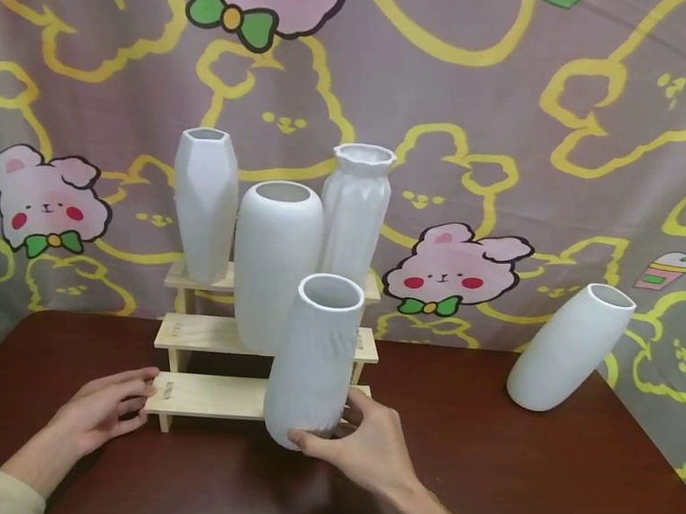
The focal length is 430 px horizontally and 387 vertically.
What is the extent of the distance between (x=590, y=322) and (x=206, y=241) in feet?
1.64

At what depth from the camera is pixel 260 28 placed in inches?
18.96

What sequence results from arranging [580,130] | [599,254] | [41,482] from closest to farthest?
[41,482] < [580,130] < [599,254]

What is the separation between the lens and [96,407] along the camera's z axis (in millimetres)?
443

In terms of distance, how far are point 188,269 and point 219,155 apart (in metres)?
0.18

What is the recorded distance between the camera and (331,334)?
0.37 m

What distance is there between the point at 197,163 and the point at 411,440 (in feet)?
1.57

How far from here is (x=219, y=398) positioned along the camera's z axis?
0.54 metres

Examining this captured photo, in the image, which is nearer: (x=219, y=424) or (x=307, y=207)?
(x=307, y=207)

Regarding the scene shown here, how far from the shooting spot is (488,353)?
0.80 meters

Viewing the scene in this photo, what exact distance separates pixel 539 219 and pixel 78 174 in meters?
0.62

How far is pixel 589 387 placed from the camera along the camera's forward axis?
759 millimetres

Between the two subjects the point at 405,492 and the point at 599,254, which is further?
the point at 599,254

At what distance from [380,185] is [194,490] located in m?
0.45

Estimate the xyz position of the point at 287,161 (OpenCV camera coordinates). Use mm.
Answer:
(-73, -138, 557)

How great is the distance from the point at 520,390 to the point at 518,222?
28.0 cm

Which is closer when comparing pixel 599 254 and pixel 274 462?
pixel 274 462

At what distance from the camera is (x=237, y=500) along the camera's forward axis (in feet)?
1.55

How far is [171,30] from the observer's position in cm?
43.9

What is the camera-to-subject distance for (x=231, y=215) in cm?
50.5

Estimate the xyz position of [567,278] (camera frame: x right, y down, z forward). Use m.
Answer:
(0.321, 0.036, 0.661)

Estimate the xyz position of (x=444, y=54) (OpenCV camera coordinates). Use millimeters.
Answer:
(104, -235, 479)

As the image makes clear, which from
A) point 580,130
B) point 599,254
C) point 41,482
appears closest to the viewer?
point 41,482
